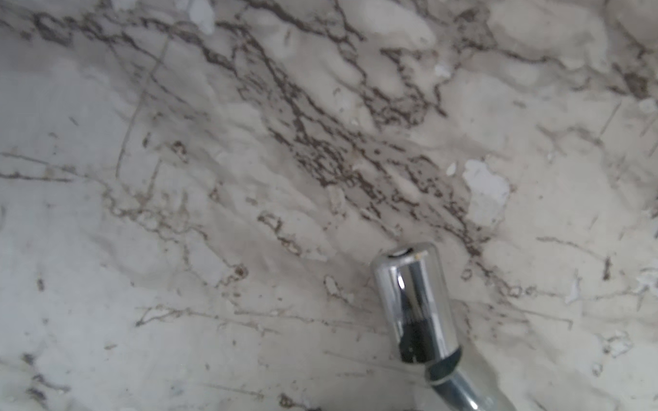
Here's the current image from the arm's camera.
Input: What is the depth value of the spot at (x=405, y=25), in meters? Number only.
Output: 0.089
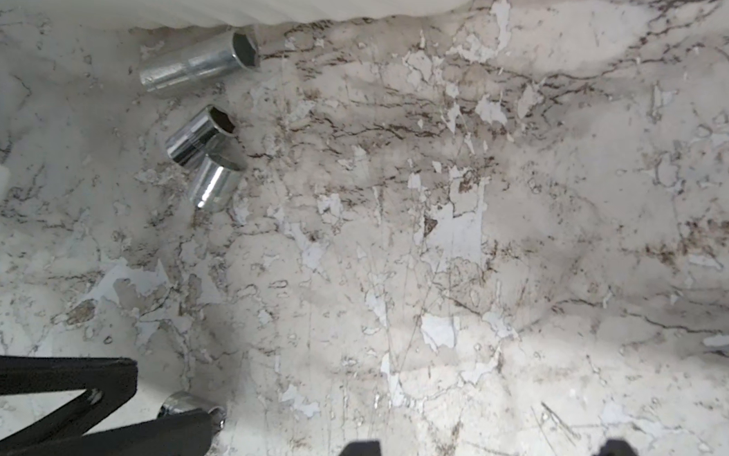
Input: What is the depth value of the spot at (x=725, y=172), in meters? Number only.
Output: 0.137
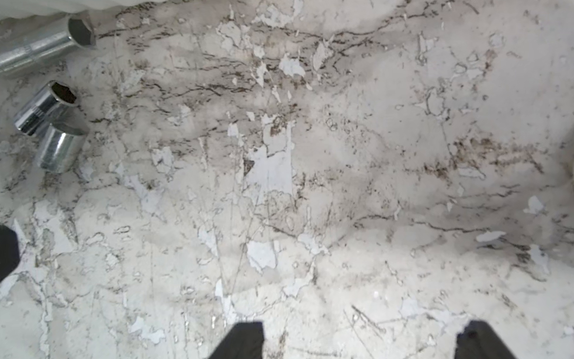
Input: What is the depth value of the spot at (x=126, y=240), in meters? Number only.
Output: 0.214
